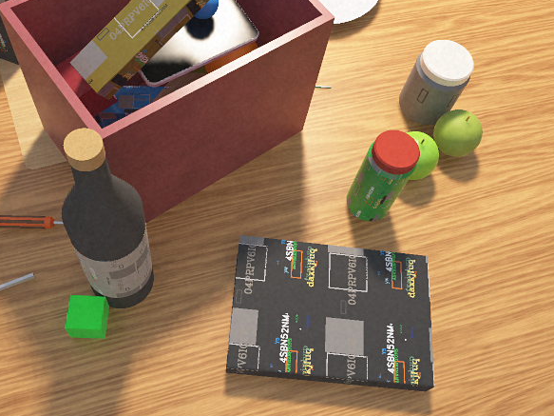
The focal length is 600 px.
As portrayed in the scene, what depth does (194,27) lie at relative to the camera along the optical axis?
2.429 feet

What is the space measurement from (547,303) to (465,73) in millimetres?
325

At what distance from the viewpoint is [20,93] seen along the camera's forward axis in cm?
84.1

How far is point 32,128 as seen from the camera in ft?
2.684

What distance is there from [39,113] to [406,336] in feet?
1.788

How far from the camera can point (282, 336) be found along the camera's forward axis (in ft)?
2.295

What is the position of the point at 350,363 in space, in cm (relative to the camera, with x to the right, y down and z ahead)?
(8.5, 18.1, 69.5)

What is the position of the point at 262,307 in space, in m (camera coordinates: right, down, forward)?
(-0.017, 0.119, 0.712)

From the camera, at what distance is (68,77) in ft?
2.284

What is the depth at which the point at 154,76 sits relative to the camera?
70.4 centimetres

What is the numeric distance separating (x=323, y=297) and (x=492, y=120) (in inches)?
16.37

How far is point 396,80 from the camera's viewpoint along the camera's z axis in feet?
3.082

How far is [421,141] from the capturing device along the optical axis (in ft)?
2.672

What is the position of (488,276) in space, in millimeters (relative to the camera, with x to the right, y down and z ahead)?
(283, 92, 803)

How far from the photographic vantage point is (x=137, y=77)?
85.3cm

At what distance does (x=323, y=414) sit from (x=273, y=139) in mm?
367

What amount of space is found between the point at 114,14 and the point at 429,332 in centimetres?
54.2
